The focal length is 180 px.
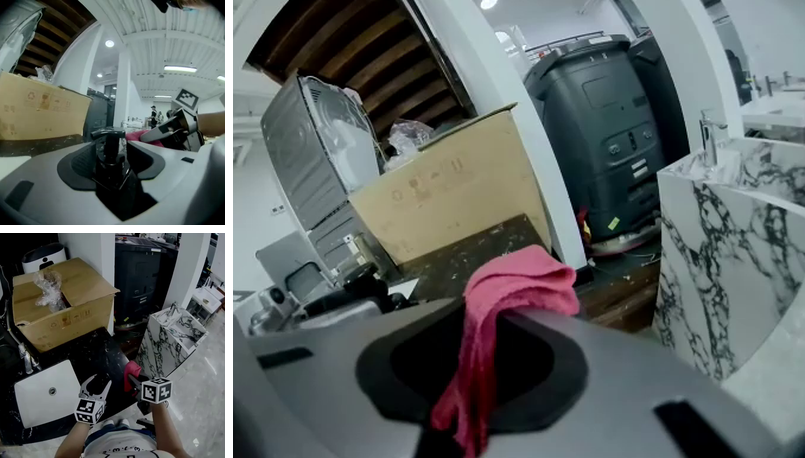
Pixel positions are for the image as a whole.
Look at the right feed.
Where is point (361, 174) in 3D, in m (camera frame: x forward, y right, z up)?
(0.666, -0.788, 0.270)

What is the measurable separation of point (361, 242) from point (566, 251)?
771 millimetres

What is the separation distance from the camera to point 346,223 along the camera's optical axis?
2.089ft

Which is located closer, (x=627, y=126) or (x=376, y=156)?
(x=627, y=126)

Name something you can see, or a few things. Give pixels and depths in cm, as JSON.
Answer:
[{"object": "pink cloth", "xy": [513, 278], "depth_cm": 10.6}]

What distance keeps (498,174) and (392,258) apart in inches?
17.16

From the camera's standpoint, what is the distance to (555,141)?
814mm

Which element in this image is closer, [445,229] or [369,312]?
[369,312]

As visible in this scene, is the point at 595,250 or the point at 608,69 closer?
the point at 608,69

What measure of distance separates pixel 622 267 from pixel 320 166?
1.564 meters

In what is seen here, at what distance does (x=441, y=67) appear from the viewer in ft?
4.048

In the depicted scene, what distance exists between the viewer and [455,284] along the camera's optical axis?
12.20 inches

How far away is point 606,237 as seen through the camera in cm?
90.8

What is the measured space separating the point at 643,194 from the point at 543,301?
97.5 cm

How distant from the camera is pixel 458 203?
0.435 m

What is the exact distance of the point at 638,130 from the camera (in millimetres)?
723

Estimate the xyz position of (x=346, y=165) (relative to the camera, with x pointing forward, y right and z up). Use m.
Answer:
(0.582, -0.819, 0.302)

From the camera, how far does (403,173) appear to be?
36.3 centimetres
